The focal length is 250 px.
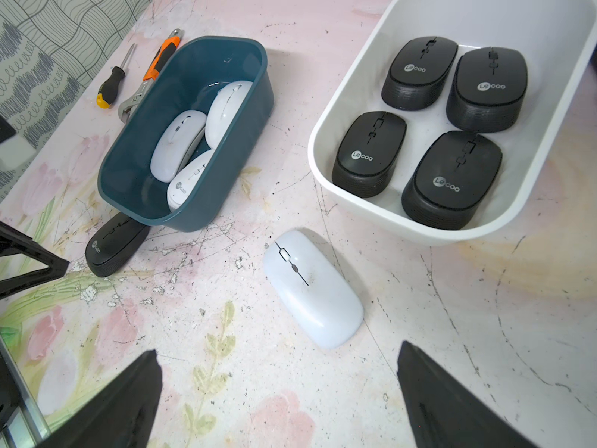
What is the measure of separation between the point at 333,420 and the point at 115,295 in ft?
0.956

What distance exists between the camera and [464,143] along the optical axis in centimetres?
24.2

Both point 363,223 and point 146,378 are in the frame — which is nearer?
point 146,378

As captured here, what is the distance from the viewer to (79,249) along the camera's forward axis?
352 mm

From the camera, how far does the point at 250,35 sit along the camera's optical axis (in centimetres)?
41.0

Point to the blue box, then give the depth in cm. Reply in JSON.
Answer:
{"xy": [140, 155], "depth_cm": 33.2}

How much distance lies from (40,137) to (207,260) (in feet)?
1.783

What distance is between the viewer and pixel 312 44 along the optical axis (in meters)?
0.366

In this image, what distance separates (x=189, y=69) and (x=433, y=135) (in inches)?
13.12

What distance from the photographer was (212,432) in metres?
0.234

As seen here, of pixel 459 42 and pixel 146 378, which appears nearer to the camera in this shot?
pixel 146 378

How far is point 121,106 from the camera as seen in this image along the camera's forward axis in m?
0.417

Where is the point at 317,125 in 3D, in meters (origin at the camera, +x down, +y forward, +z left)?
(-0.086, 0.235, -0.017)

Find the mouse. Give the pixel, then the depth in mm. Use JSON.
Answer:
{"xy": [311, 286], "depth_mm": 231}

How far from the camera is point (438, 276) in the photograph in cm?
23.5

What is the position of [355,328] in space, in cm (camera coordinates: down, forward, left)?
(8.4, 22.4, -4.8)

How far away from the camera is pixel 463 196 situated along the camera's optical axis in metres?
0.219

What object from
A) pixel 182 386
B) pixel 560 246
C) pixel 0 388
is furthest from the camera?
pixel 0 388

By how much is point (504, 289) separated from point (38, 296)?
1.875 ft
